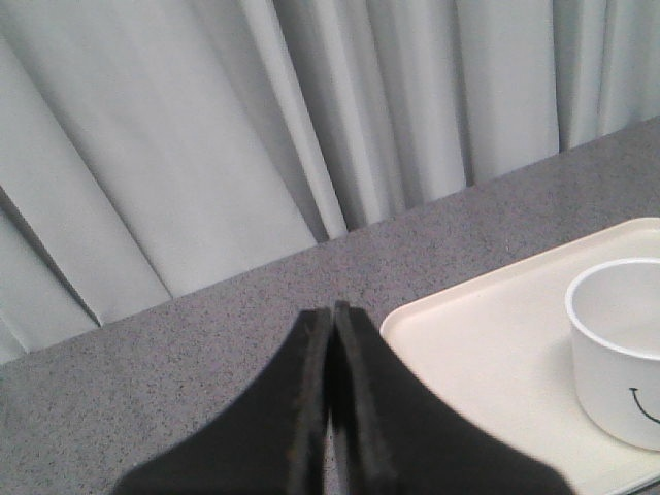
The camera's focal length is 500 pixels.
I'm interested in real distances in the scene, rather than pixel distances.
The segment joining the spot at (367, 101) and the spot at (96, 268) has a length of 37.0 cm.
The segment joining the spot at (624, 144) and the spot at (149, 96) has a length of 57.6 cm.
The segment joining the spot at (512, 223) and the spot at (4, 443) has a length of 56.4 cm.
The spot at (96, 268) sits 57.5 cm from the camera.
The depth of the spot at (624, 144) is 65.0 cm.
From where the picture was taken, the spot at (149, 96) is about 52.4 cm away.
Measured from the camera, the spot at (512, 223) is 57.1 cm away.
